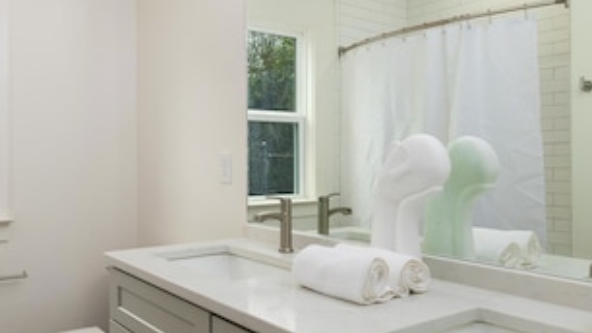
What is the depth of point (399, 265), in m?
1.146
